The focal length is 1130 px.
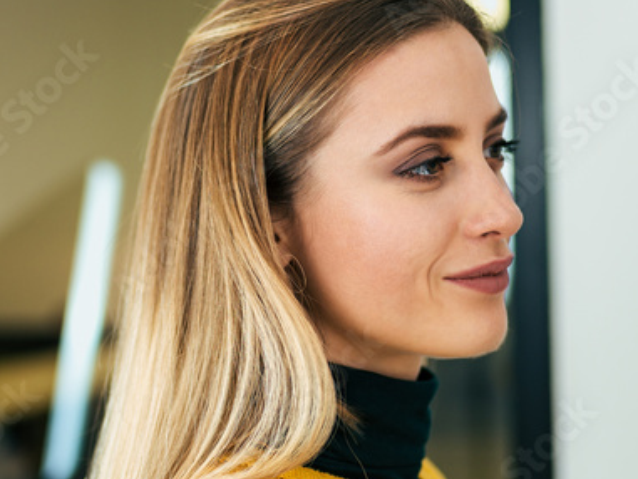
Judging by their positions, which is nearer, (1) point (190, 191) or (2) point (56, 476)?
(1) point (190, 191)

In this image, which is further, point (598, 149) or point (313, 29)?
point (598, 149)

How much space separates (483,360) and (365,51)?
3.35 meters

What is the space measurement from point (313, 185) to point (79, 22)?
3434 mm

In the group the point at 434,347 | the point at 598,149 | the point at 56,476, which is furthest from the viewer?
the point at 56,476

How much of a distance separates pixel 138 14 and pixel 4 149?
748 mm

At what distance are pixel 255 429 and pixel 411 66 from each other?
0.35 m

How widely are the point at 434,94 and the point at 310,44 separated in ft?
0.40

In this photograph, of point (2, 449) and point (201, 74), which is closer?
point (201, 74)

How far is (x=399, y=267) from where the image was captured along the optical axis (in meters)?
1.02

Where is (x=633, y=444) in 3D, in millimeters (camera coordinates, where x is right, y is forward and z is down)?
(477, 1698, 310)

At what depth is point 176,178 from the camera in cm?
107

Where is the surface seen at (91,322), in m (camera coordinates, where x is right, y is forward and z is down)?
(-0.79, 3.95, 0.28)

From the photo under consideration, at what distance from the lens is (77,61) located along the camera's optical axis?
4.25 meters

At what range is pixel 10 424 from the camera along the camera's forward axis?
426cm

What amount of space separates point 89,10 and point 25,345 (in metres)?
1.32

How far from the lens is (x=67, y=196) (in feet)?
14.0

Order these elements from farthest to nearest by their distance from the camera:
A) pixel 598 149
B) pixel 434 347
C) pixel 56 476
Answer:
pixel 56 476 → pixel 598 149 → pixel 434 347

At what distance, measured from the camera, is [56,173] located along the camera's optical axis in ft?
14.0

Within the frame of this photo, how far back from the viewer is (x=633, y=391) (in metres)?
1.69

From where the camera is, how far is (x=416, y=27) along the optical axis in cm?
105

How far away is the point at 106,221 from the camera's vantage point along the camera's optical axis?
13.4 feet

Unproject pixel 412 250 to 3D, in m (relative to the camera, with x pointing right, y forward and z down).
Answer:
(0.08, 1.01, 0.01)
